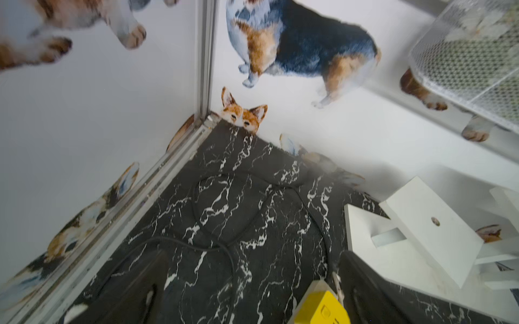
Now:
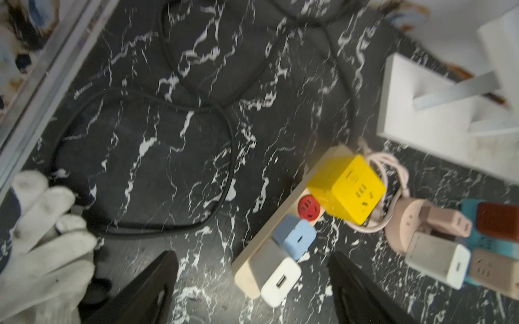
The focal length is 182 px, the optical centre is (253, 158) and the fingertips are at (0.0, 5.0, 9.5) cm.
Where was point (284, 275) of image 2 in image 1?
out of view
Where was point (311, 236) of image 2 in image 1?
out of view
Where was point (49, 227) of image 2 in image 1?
out of view
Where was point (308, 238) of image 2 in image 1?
out of view
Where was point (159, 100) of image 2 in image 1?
[184, 244]
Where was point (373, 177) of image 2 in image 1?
[342, 312]
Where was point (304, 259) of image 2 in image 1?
out of view
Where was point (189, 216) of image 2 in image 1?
out of view
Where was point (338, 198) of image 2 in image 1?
out of view
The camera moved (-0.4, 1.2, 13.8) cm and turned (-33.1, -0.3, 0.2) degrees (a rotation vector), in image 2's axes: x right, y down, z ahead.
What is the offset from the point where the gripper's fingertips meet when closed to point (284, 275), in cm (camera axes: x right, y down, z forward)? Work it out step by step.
Same point in image 1: out of view, so can't triangulate
Estimated depth ≈ 19.4 cm
Right of the camera ≈ 3.3 cm
Down from the camera ≈ 11.8 cm
From the fingertips = (right, down, depth) - fingertips = (3.3, 11.8, 19.4) - (0.0, 5.0, 9.5) = (3.3, 6.8, 9.9) cm
Between the fingers? no
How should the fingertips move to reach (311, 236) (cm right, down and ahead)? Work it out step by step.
Same point in image 1: out of view, so can't triangulate
Estimated depth ≈ 21.6 cm
Right of the camera ≈ 6.9 cm
Down from the camera ≈ 8.7 cm
From the fingertips = (right, down, depth) - fingertips = (6.9, 8.7, 21.6) - (0.0, 5.0, 9.5) = (6.9, 3.7, 12.1) cm
Between the fingers? no
